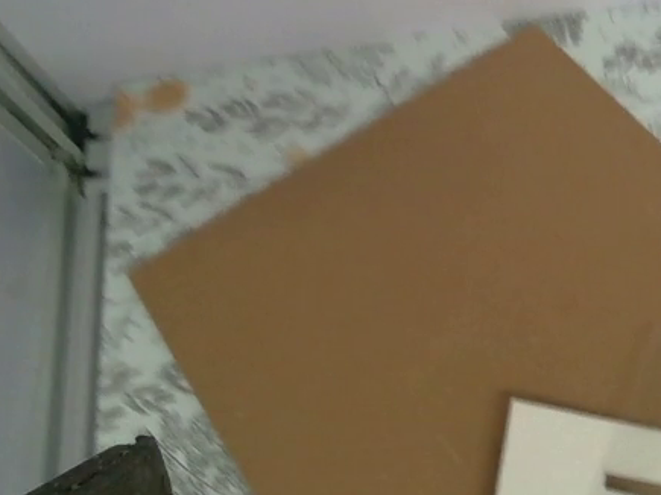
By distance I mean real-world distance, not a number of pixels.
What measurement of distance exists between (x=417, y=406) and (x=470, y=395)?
0.028 metres

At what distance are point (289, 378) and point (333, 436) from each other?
3.9 cm

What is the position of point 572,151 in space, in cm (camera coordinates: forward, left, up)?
(38.3, -14.7, 5.9)

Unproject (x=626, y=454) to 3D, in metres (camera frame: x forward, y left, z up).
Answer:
(0.305, -0.146, -0.103)

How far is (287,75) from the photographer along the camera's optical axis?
1.475 feet

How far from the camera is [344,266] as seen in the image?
14.99 inches

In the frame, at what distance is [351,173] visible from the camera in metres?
0.406

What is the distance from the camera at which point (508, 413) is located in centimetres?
32.8

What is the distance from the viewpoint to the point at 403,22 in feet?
1.433

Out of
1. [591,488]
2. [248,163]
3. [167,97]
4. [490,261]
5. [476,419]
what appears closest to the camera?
[591,488]

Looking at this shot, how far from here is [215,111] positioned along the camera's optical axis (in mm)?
448

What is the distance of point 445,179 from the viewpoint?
39.1cm

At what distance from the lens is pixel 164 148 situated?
0.442 metres

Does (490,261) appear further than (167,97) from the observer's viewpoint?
No

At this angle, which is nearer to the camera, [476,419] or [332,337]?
[476,419]

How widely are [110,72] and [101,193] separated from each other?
8.3cm

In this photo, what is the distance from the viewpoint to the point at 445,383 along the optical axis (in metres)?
0.341

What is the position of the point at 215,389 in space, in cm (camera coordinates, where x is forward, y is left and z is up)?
(36.5, 5.9, -7.5)

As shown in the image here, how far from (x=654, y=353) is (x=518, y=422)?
0.083m

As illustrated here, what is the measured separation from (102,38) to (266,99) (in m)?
0.104

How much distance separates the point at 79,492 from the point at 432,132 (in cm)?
35.2

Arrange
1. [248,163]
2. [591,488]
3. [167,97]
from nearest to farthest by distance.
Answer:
1. [591,488]
2. [248,163]
3. [167,97]

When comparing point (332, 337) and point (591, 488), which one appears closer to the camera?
point (591, 488)
